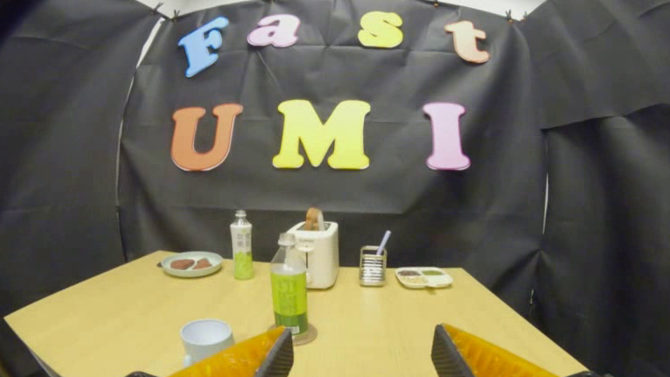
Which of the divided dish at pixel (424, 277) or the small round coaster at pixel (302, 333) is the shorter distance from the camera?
The small round coaster is the nearer one.
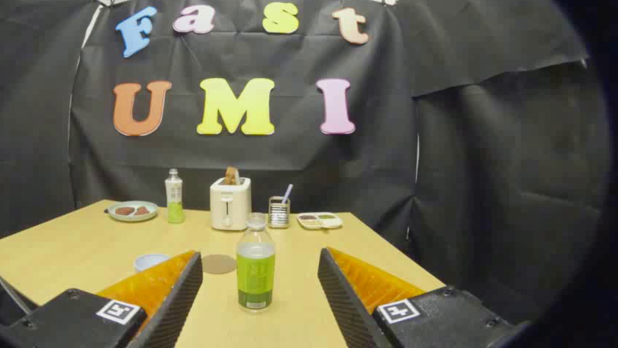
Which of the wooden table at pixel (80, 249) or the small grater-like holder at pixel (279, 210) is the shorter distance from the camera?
The wooden table is the nearer one.
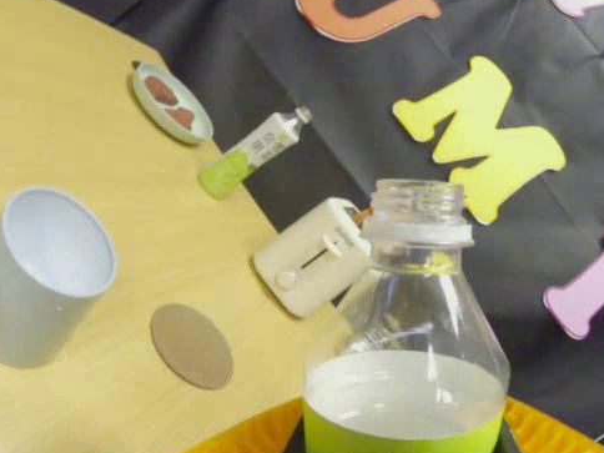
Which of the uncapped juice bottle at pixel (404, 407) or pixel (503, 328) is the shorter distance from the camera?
The uncapped juice bottle at pixel (404, 407) is the nearer one.
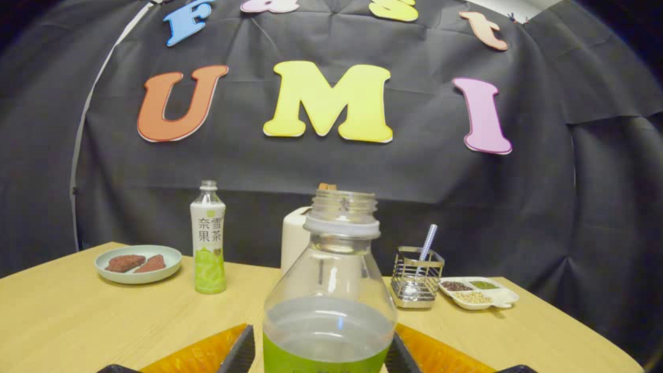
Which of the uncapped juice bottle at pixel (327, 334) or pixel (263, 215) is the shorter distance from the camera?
The uncapped juice bottle at pixel (327, 334) is the nearer one.
